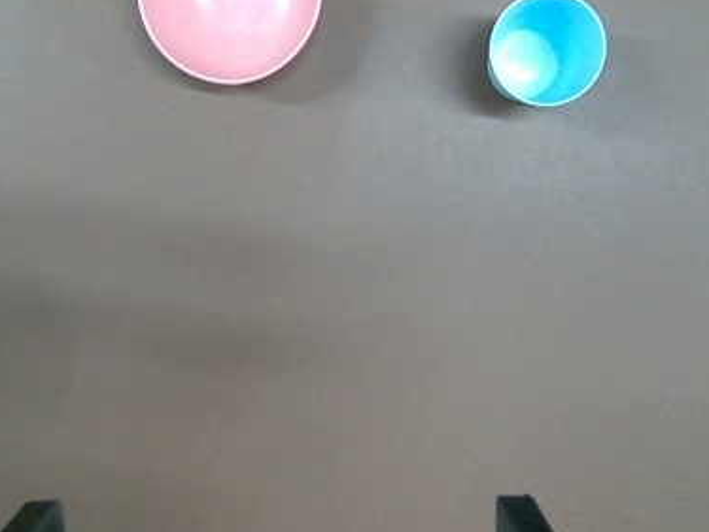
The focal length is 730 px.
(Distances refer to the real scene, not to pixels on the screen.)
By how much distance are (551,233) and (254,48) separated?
274mm

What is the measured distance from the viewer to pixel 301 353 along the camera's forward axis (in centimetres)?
60.2

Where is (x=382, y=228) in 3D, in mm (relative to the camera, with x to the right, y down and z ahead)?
(22, -31, 586)

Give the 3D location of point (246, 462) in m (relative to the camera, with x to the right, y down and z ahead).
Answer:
(-0.091, 0.165, 0.617)

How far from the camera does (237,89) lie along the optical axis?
0.57m

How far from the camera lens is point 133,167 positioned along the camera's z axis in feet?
1.93

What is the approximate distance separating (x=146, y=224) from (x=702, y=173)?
44.2 cm

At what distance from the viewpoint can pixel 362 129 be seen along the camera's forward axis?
1.891ft

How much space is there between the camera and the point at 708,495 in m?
0.61

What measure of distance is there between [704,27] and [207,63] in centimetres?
38.0

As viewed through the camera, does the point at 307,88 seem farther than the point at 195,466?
No

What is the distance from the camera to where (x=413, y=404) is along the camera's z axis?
60.4 centimetres

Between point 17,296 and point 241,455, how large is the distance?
23.0 centimetres

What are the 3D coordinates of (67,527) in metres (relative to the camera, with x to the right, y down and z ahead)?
(-0.249, 0.226, 0.631)

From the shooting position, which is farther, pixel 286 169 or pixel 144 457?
pixel 144 457

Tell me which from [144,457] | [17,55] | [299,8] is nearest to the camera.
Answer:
[299,8]

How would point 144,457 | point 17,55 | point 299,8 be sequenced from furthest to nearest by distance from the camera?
1. point 144,457
2. point 17,55
3. point 299,8

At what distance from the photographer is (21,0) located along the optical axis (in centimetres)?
57.2

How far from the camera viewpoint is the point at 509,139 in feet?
1.88

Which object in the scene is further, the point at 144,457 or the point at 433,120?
the point at 144,457

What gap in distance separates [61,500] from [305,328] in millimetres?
263

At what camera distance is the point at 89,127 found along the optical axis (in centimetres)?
58.4

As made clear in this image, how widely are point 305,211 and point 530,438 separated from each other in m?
0.26
